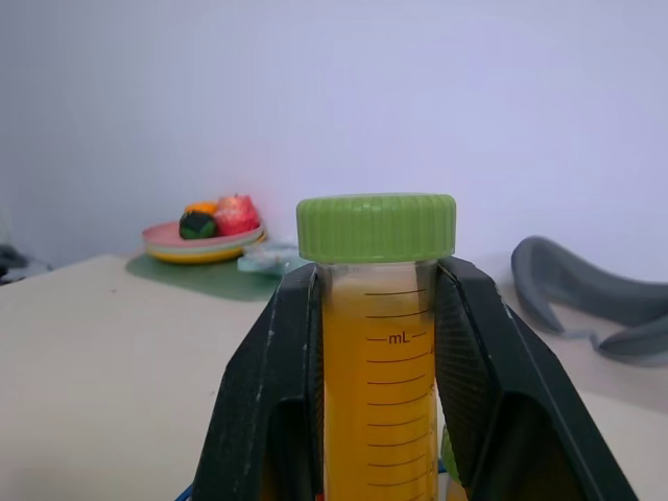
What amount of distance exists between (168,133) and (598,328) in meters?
0.77

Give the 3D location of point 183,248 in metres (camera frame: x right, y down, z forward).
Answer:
(-0.222, -0.001, 0.631)

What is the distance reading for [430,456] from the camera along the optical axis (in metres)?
0.10

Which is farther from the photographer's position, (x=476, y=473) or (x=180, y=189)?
(x=180, y=189)

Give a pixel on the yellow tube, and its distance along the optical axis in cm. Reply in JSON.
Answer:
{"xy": [379, 344], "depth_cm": 8.7}

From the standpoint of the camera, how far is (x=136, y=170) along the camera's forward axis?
34.34 inches

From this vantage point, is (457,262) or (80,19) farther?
(80,19)

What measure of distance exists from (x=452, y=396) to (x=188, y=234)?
2.096ft

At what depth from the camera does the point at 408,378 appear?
0.291 feet

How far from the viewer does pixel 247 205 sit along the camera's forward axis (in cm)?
72.3

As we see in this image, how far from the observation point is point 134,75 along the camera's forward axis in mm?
810

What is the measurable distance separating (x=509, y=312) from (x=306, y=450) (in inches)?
1.60

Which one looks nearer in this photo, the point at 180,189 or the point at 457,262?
the point at 457,262

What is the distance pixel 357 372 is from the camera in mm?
89

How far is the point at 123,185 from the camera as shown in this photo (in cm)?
90.4

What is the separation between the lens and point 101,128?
2.924ft

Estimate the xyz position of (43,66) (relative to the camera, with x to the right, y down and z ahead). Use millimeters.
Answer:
(-653, -420, 938)

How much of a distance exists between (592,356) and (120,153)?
90.7 centimetres
